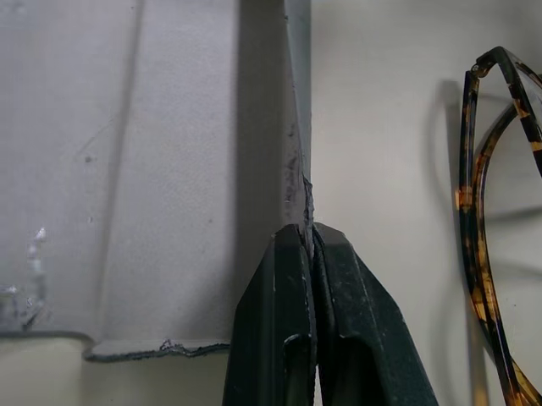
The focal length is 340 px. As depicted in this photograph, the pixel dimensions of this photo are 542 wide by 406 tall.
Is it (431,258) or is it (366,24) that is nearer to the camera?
(431,258)

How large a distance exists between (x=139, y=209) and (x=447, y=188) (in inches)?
4.15

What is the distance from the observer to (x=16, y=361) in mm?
97

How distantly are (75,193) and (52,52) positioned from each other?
6.3cm

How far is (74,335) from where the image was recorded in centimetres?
9.7

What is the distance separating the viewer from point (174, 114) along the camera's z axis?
122 mm

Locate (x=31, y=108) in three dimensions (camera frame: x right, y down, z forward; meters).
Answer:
(-0.089, -0.037, 0.123)

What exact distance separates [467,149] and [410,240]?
0.04m

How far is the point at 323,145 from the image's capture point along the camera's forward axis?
0.12 meters

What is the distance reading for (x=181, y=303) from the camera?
0.10 m

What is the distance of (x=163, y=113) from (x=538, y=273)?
139 mm

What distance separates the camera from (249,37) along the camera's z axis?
5.19 inches

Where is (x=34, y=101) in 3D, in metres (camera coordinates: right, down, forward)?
(-0.089, -0.039, 0.124)

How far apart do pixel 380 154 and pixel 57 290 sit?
0.377 ft

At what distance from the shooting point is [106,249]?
4.12 inches

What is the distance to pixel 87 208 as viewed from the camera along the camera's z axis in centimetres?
10.9

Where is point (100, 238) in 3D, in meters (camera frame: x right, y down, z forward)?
(-0.054, 0.010, 0.106)

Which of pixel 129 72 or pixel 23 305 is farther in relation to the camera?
pixel 129 72

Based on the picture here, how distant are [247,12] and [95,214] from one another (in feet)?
0.33

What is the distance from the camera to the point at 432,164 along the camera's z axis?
4.68 inches
